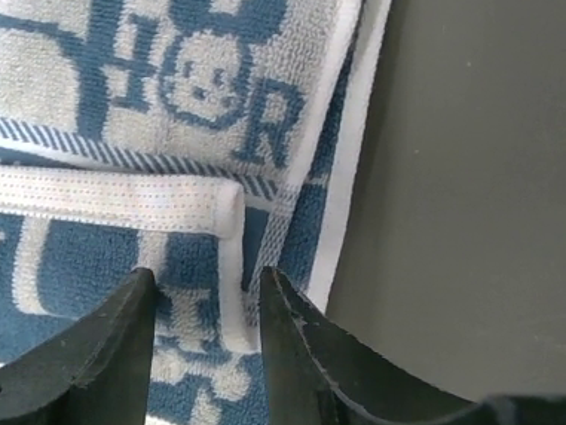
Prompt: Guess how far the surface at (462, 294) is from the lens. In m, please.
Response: 0.156 m

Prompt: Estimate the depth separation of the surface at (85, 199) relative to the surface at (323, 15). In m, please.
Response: 0.023 m

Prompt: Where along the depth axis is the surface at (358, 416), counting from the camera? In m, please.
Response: 0.063 m

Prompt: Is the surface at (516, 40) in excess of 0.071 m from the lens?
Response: Yes

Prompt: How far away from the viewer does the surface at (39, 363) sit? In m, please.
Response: 0.083 m

